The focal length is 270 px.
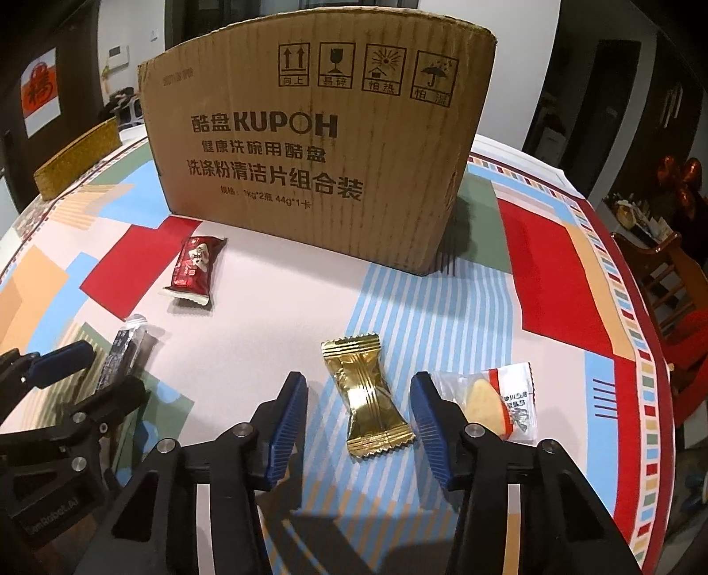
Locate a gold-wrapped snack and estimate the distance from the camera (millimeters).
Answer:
(370, 393), 118 millimeters

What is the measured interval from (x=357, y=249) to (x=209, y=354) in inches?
4.27

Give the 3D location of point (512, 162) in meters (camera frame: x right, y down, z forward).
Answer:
(0.268, -0.246, 0.371)

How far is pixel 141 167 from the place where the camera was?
0.290 m

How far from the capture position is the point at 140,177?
26.5cm

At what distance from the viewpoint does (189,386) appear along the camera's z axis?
0.387 ft

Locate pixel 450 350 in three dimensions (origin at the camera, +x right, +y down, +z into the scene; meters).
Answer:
(0.051, 0.025, 0.143)

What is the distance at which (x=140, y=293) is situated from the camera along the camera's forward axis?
0.149 metres

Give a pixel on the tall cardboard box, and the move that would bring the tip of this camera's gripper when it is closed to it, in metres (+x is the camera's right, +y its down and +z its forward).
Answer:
(319, 145), offset (-0.020, -0.116, -0.010)

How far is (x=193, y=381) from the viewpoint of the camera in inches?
4.72

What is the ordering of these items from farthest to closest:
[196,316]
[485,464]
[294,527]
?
[196,316]
[294,527]
[485,464]

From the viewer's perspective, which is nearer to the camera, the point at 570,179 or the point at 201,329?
the point at 201,329

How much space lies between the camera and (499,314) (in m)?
0.161

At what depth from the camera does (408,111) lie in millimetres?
94

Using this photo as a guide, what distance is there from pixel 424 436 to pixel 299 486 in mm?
58

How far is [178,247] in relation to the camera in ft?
0.579

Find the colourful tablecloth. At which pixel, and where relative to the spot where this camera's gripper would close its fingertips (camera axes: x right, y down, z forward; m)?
(443, 308), offset (0.051, -0.034, 0.031)

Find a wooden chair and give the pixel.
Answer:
(667, 274)

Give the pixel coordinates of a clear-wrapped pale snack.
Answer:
(496, 404)

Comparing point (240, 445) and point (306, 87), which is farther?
point (306, 87)

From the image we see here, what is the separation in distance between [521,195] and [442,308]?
0.248 metres

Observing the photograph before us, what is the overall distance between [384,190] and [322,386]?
0.102m
